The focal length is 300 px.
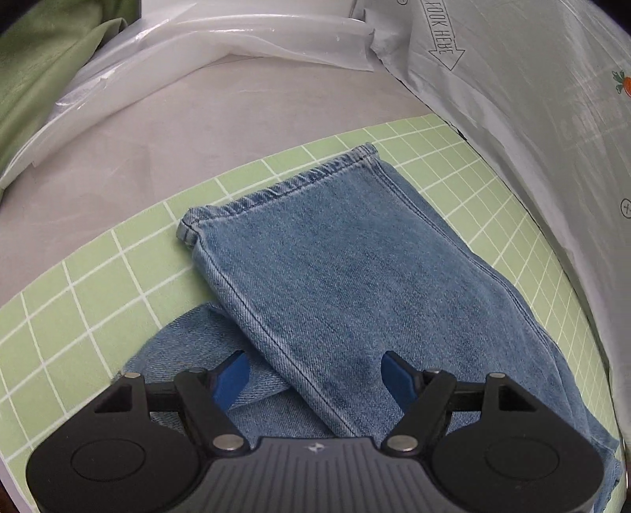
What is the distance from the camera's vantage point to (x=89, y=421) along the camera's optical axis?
0.055 m

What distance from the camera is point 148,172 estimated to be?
193mm

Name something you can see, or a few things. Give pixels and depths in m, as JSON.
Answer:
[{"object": "green grid mat", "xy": [91, 299], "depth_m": 0.149}, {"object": "grey plastic-wrapped package", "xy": [532, 118], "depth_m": 0.342}]

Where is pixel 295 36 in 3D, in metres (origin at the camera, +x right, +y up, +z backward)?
(-0.028, 0.339, -0.293)

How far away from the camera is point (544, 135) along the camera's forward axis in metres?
0.341

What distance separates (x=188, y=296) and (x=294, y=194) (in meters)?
0.105

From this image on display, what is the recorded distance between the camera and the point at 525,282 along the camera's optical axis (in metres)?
0.290

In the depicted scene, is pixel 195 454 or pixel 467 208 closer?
pixel 195 454

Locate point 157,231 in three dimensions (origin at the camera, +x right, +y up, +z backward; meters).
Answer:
(-0.109, 0.037, -0.180)

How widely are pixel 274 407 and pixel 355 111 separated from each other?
316mm

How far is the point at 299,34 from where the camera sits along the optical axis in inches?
11.58

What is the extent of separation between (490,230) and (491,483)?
324mm

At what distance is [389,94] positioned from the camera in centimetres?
34.6

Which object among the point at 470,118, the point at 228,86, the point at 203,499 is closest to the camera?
the point at 203,499

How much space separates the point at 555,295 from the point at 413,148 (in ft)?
0.923

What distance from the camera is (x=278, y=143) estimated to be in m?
0.242

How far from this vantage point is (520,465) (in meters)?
0.042

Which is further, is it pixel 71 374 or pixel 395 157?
pixel 395 157
